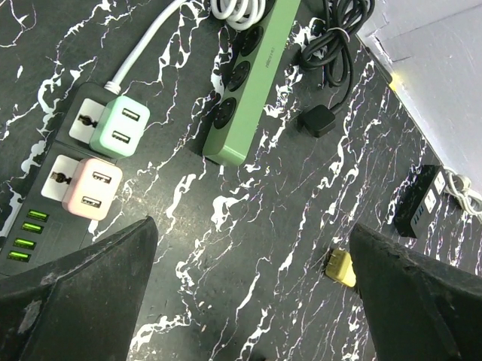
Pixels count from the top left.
If a ripple spread out evenly in all directions from the camera, which object would it pass second, the dark power strip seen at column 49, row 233 or the yellow plug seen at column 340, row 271?

the yellow plug

Suppose the dark power strip stays put and the socket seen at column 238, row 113 gets nudged toward it. Seen from the camera, does the socket slide left or right?

left

If you widened the canvas to add room next to the yellow plug on the side away from the dark power strip, which edge would you extend, right or left?

right

If a point cloud filter discards everything beyond a cutoff distance, which of the yellow plug or the dark power strip could survive while the other is cut?

the dark power strip

Would a line sliding down from the top of the photo reach the dark power strip before the socket?

no

In a per-half count of items, which half's total, right or left, does the yellow plug add to?

right

